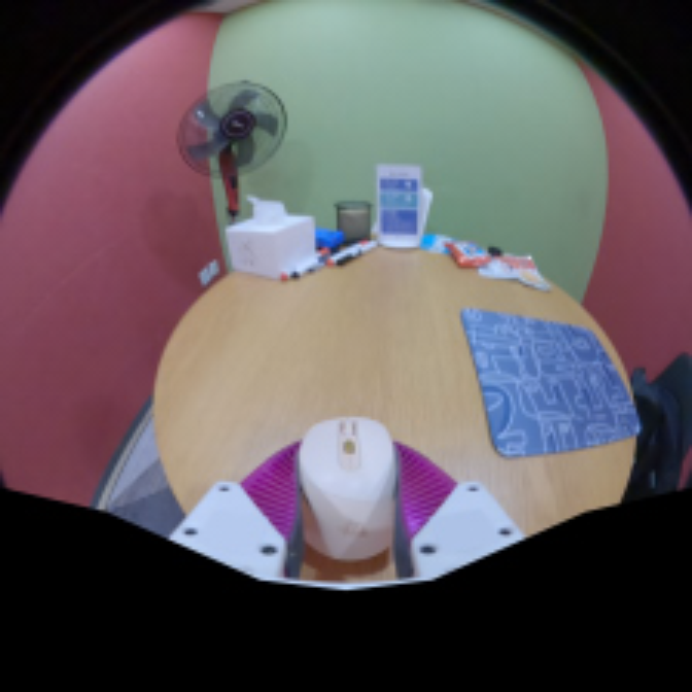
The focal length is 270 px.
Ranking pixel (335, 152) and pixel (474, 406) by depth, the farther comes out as pixel (335, 152).
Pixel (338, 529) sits 0.116 meters from the camera.
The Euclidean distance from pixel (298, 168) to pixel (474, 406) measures 1.385 meters.
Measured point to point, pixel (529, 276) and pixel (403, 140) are 0.967 meters apart.
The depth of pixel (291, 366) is 0.302 meters.
